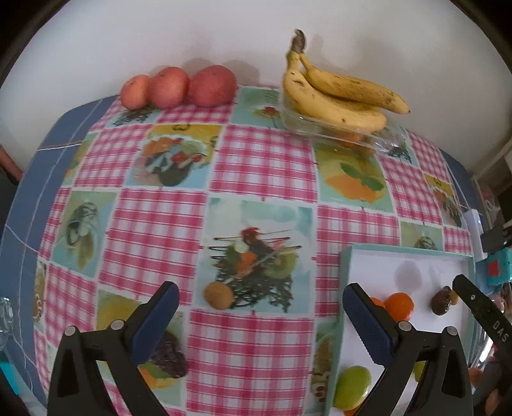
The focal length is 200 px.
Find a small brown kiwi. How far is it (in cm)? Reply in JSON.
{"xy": [218, 295], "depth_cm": 15.9}
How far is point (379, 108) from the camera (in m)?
0.221
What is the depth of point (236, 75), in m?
0.293
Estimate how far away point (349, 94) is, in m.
0.207
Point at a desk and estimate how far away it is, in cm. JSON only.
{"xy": [262, 166], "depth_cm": 22.9}
